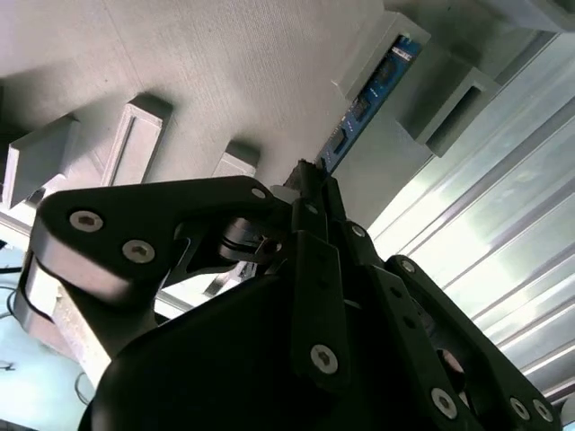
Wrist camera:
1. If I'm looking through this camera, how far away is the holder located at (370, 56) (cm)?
about 13.8cm
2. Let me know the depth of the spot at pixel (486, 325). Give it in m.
about 0.250m
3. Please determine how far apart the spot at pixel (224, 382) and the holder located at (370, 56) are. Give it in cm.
about 12.7cm
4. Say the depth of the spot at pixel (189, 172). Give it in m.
about 0.184m
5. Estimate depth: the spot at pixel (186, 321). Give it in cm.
about 6.9cm
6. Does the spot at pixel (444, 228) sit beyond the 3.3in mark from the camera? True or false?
true
